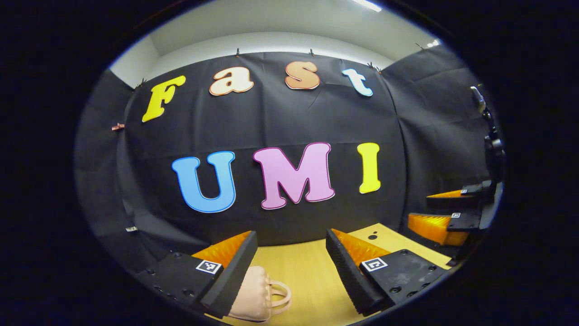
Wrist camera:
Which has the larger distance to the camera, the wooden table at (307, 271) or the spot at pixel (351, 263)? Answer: the wooden table at (307, 271)
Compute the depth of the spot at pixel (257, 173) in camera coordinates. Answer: 25.5 in
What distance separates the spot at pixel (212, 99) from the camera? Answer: 23.5 in
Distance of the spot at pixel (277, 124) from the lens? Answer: 25.8 in
